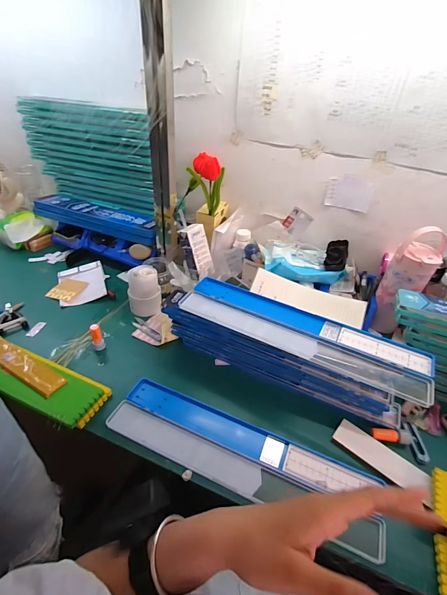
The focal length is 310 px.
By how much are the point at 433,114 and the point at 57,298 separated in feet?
2.959

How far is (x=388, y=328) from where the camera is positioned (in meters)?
0.726

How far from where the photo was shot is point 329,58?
0.599m

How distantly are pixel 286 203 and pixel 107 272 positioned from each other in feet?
1.705

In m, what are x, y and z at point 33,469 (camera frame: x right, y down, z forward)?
(-0.267, 0.242, 0.437)

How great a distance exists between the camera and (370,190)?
695mm

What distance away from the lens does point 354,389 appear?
0.522 metres

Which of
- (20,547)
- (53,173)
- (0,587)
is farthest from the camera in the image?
(53,173)

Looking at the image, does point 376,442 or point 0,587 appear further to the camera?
point 376,442

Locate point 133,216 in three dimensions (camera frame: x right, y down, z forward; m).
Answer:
(-0.251, -0.225, 0.868)

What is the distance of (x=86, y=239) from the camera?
91.8 centimetres

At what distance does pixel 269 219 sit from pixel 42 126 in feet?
2.373

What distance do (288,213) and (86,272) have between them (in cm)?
56.1

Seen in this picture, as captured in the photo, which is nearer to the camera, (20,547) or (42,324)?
(20,547)

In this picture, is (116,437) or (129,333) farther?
(129,333)

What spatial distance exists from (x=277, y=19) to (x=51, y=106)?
641 millimetres

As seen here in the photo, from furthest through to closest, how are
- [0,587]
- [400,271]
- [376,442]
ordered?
[400,271]
[376,442]
[0,587]

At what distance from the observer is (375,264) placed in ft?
2.494

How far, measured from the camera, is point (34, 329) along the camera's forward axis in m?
0.699

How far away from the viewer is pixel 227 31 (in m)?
0.642

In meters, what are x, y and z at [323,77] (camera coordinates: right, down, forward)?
(0.199, -0.437, 0.617)

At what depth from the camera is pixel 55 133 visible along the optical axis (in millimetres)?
913

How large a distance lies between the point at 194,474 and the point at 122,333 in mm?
349
